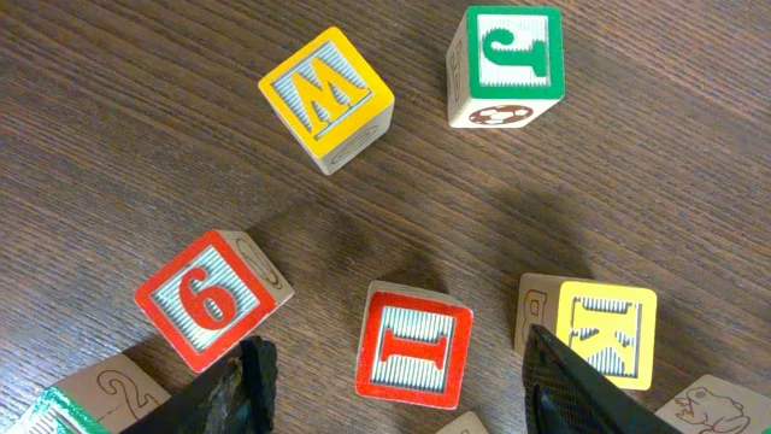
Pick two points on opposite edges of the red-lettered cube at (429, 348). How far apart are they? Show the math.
True size ≈ 3.1 cm
Opposite edges: (362, 337), (466, 355)
Size in pixels = √((466 − 362)² + (355 − 337)²) = 106 px
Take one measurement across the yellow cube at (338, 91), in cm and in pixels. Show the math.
True size ≈ 3.1 cm
Opposite edges: (291, 130), (370, 67)
Size in pixels = √((370 − 291)² + (130 − 67)²) = 101 px
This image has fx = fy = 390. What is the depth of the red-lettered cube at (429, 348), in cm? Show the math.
Depth = focal length × true size ÷ size in pixels = 390 × 3.1 ÷ 106 = 11.4 cm
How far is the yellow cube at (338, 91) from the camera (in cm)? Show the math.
Depth = focal length × true size ÷ size in pixels = 390 × 3.1 ÷ 101 = 12.0 cm
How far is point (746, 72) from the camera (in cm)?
15.7
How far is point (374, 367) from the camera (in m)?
0.11
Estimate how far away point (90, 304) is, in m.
0.14
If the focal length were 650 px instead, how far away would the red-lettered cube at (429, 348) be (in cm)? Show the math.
Depth = focal length × true size ÷ size in pixels = 650 × 3.1 ÷ 106 = 19.0 cm
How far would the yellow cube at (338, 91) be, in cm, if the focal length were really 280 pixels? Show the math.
Depth = focal length × true size ÷ size in pixels = 280 × 3.1 ÷ 101 = 8.6 cm
